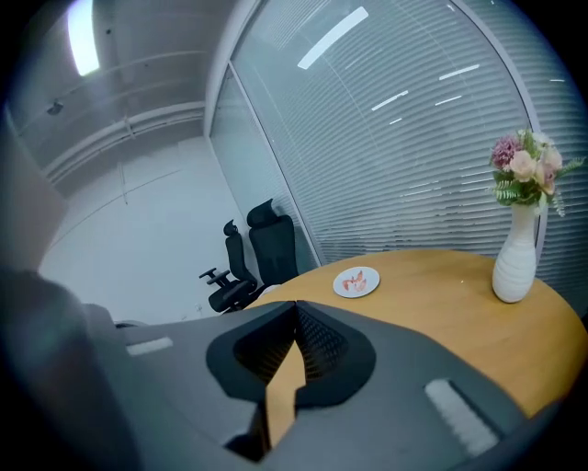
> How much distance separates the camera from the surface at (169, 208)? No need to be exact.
Roughly 1.4 meters.
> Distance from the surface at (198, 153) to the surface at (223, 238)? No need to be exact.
Roughly 1.3 meters.
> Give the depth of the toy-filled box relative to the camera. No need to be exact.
I don't see any toy-filled box in this image.
